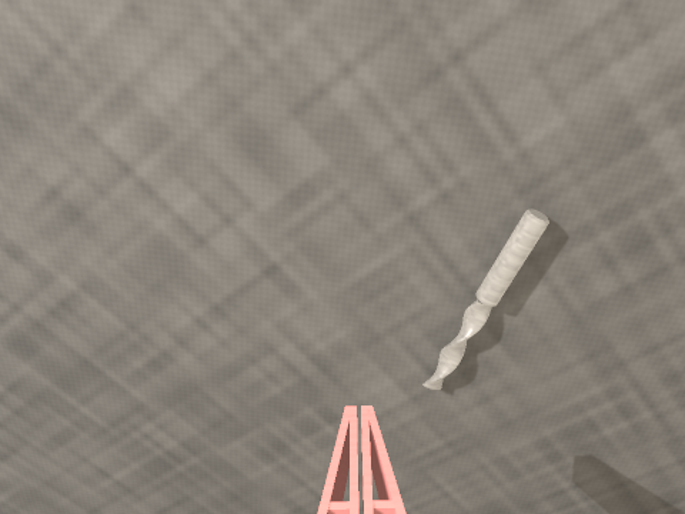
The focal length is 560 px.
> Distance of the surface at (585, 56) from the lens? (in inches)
5 in, roughly.
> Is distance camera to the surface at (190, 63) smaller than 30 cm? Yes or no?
Yes
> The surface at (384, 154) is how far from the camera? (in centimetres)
I'd say 15 cm.
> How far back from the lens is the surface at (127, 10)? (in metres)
Maybe 0.14 m.
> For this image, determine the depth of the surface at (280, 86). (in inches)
Roughly 6 in from the viewpoint.
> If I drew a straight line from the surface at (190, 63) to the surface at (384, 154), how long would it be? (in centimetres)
That's roughly 6 cm.
